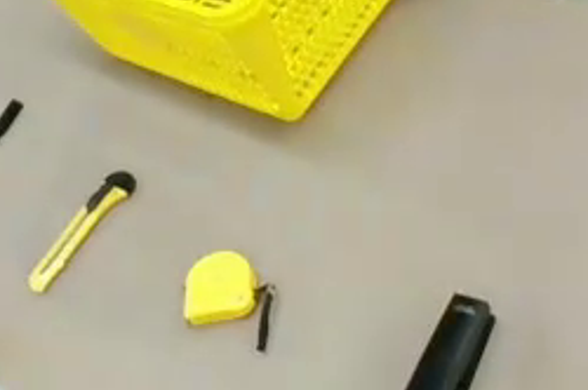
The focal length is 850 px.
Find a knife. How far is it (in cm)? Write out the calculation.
Location: (81, 231)
Opposite edges: (31, 284), (130, 174)
Span in pixels = √((130 - 31)² + (284 - 174)²) = 148 px
True span ≈ 14.4 cm
Depth = focal length × true span / span in pixels = 850 × 14.4 / 148 = 82.7 cm
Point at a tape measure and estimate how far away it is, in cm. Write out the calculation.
Location: (224, 290)
Opposite edges: (186, 278), (269, 309)
Span in pixels = √((269 - 186)² + (309 - 278)²) = 89 px
True span ≈ 7.5 cm
Depth = focal length × true span / span in pixels = 850 × 7.5 / 89 = 71.6 cm
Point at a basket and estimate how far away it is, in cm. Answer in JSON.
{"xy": [323, 22], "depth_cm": 74.3}
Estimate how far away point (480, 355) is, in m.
0.62
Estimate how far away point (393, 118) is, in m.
0.77
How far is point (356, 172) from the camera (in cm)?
75.2
